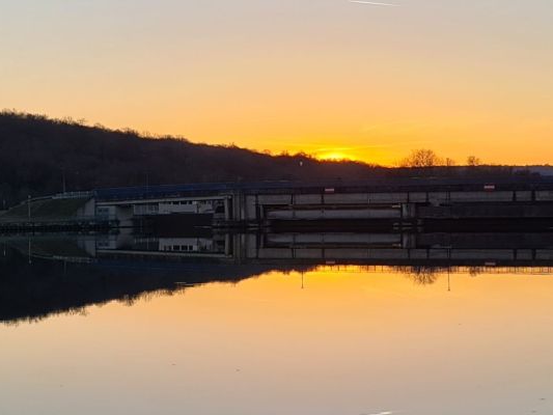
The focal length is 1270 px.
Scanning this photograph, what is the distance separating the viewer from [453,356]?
17.3 metres

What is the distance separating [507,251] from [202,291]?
946 inches

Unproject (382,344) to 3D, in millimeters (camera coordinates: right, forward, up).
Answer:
(1586, 18991, -2055)

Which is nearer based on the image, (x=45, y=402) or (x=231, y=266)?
(x=45, y=402)

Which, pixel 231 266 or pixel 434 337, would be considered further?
pixel 231 266

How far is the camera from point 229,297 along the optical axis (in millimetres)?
29758

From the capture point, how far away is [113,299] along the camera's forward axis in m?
29.9

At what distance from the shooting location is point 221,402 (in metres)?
13.9

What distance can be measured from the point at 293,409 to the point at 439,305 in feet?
41.5

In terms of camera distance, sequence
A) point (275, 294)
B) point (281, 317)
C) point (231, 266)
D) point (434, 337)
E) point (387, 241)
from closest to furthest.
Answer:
point (434, 337), point (281, 317), point (275, 294), point (231, 266), point (387, 241)

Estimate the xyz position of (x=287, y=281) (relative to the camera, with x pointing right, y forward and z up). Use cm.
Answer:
(32, 3544, -207)

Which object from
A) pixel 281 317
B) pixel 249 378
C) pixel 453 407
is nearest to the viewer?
pixel 453 407

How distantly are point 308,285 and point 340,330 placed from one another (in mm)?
12242

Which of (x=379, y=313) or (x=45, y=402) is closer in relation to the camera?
(x=45, y=402)

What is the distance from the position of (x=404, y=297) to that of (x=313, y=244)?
1587 inches

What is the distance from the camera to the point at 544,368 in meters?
15.8

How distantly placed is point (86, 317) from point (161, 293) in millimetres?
6957

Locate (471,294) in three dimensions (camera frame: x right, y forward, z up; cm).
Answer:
(440, 2857, -195)

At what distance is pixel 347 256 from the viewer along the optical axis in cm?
5124

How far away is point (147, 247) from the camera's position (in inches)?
2796

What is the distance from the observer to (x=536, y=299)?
87.6ft

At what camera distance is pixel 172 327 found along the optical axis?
73.3 feet

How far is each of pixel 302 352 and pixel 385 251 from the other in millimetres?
39065
